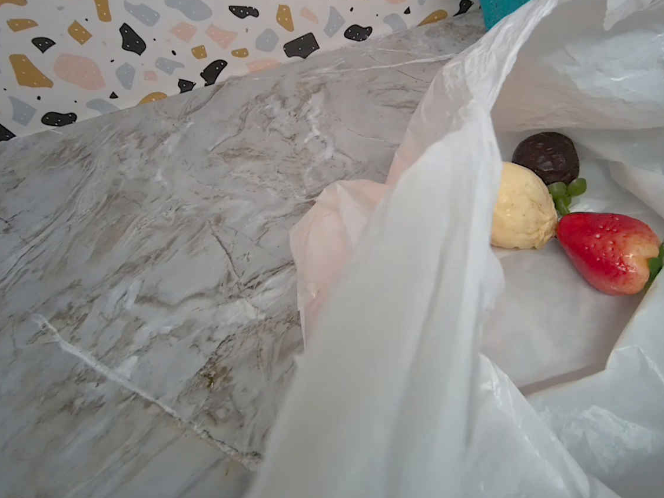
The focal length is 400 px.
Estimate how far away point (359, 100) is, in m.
0.548
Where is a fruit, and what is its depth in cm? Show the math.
Pixel: (613, 246)
Endpoints: (585, 280), (629, 216)
Size in pixels = sqrt((629 - 585)^2 + (280 - 216)^2) = 78 px
Physical size: about 5.7 cm
Distance from the camera = focal length * physical size / size in pixels = 400 * 5.7 / 78 = 29.2 cm
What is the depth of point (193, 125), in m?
0.563
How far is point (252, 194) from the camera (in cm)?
45.5
